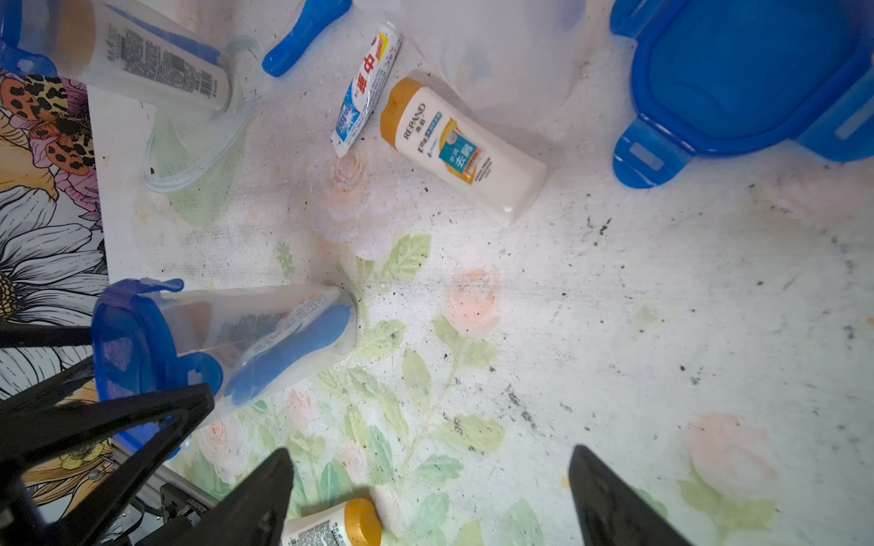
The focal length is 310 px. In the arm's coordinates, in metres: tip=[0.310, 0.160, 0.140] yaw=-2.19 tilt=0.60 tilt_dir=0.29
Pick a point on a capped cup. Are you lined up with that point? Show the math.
Capped cup: at (202, 311)
Where the gripper would land if lowered vertically: (521, 343)
Offset right in the image ≈ -0.150 m
Offset up in the image ≈ 0.027 m
Image right, in the arm's axes = (cos(yaw), sin(yaw)) = (cos(-2.19), sin(-2.19)) = (-0.580, -0.814)
Image up, in the arm's axes = (-sin(yaw), cos(yaw)) = (0.814, -0.580)
Move = offset right · image right + offset up · image up = -0.150 · (-0.580, -0.814) + 0.027 · (0.814, -0.580) = (0.109, 0.106) m
Goal = tip + move = (0.310, 0.160) + (0.109, 0.106) = (0.419, 0.266) m
Distance to move = √(0.109² + 0.106²) = 0.152 m
Lined up (within 0.02 m)? 0.152 ≥ 0.02, so no
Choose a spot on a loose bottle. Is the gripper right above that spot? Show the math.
Loose bottle: at (461, 149)
Where the gripper would land if lowered vertically: (521, 343)
Offset right in the image ≈ -0.035 m
Offset up in the image ≈ 0.118 m
Image right, in the arm's axes = (cos(yaw), sin(yaw)) = (cos(-2.19), sin(-2.19)) = (-0.580, -0.814)
Image up, in the arm's axes = (-sin(yaw), cos(yaw)) = (0.814, -0.580)
Move = offset right · image right + offset up · image up = -0.035 · (-0.580, -0.814) + 0.118 · (0.814, -0.580) = (0.116, -0.040) m
Goal = tip + move = (0.310, 0.160) + (0.116, -0.040) = (0.426, 0.120) m
Distance to move = √(0.116² + (-0.040)²) = 0.123 m
Lined up (within 0.02 m)? 0.123 ≥ 0.02, so no
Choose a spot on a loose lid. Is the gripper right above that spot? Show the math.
Loose lid: at (737, 76)
Where the gripper would land if lowered vertically: (521, 343)
Offset right in the image ≈ 0.096 m
Offset up in the image ≈ 0.137 m
Image right, in the arm's axes = (cos(yaw), sin(yaw)) = (cos(-2.19), sin(-2.19)) = (-0.580, -0.814)
Image up, in the arm's axes = (-sin(yaw), cos(yaw)) = (0.814, -0.580)
Move = offset right · image right + offset up · image up = 0.096 · (-0.580, -0.814) + 0.137 · (0.814, -0.580) = (0.056, -0.158) m
Goal = tip + move = (0.310, 0.160) + (0.056, -0.158) = (0.366, 0.002) m
Distance to move = √(0.056² + (-0.158)²) = 0.168 m
Lined up (within 0.02 m)? 0.168 ≥ 0.02, so no
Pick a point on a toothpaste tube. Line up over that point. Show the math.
Toothpaste tube: at (366, 90)
Where the gripper would land if lowered vertically: (521, 343)
Offset right in the image ≈ -0.120 m
Offset up in the image ≈ 0.174 m
Image right, in the arm's axes = (cos(yaw), sin(yaw)) = (cos(-2.19), sin(-2.19)) = (-0.580, -0.814)
Image up, in the arm's axes = (-sin(yaw), cos(yaw)) = (0.814, -0.580)
Move = offset right · image right + offset up · image up = -0.120 · (-0.580, -0.814) + 0.174 · (0.814, -0.580) = (0.211, -0.003) m
Goal = tip + move = (0.310, 0.160) + (0.211, -0.003) = (0.521, 0.157) m
Distance to move = √(0.211² + (-0.003)²) = 0.211 m
Lined up already (within 0.02 m)? 0.211 ≥ 0.02, so no
